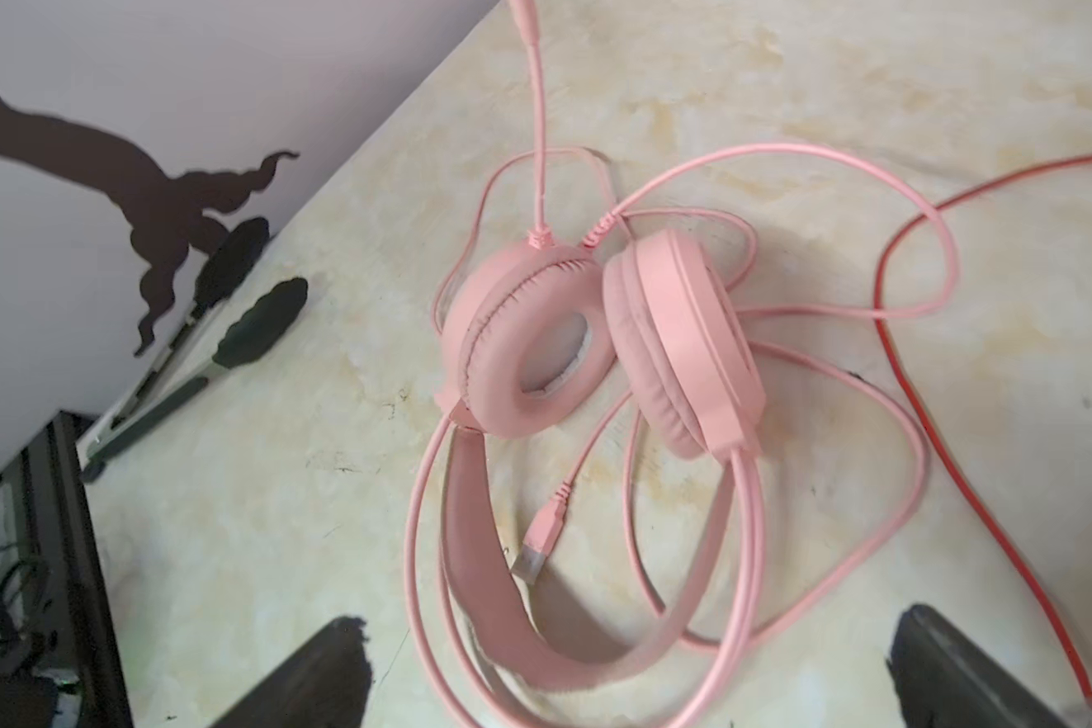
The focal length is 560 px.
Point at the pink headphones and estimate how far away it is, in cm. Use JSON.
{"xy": [654, 308], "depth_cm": 22.8}
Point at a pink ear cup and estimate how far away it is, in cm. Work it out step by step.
Pixel: (528, 287)
Endpoints: (525, 435), (529, 246)
Span in the image = √((529 − 525)² + (435 − 246)²) = 189 px
Actual span ≈ 9.6 cm
Depth = focal length × actual span ÷ span in the image = 560 × 9.6 ÷ 189 = 28.4 cm
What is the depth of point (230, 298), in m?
0.533
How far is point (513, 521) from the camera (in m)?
0.316
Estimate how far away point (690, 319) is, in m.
0.223
